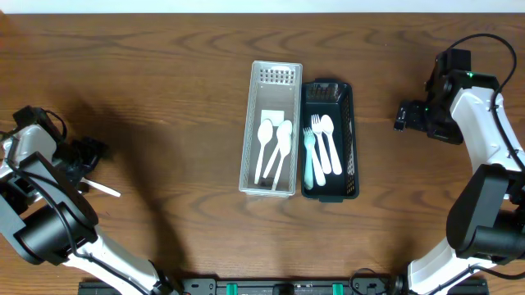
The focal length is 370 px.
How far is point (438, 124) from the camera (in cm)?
73.4
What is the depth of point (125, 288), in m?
0.63
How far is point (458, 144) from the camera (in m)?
0.78
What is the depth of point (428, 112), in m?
0.74
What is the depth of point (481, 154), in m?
0.51
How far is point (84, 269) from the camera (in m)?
0.55
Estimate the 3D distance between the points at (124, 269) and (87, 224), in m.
0.13
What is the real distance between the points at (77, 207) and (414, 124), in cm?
64.5
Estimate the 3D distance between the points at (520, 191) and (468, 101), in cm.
15.5
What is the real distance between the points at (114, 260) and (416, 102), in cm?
65.4
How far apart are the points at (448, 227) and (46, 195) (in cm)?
54.6
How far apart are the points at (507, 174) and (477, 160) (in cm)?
6.2
